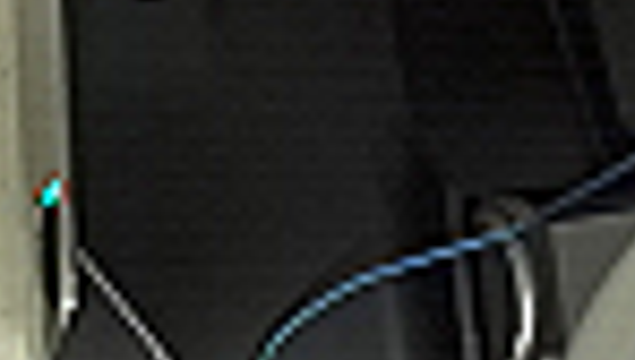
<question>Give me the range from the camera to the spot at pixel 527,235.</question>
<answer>43.8 centimeters.</answer>
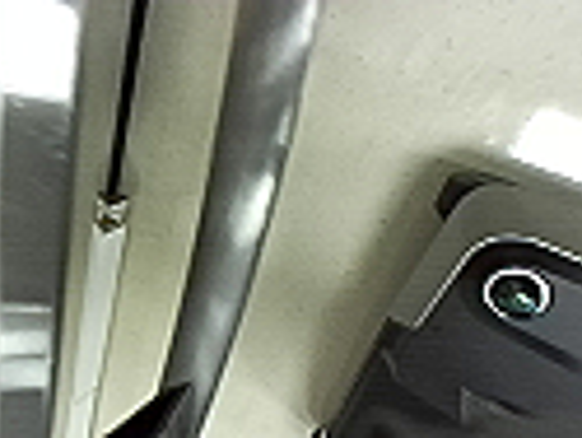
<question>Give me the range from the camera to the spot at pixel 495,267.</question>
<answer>42.2 centimeters.</answer>
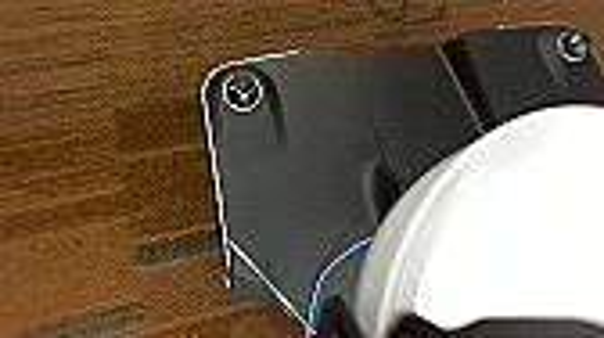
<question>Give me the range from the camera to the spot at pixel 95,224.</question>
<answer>64.2 centimeters.</answer>
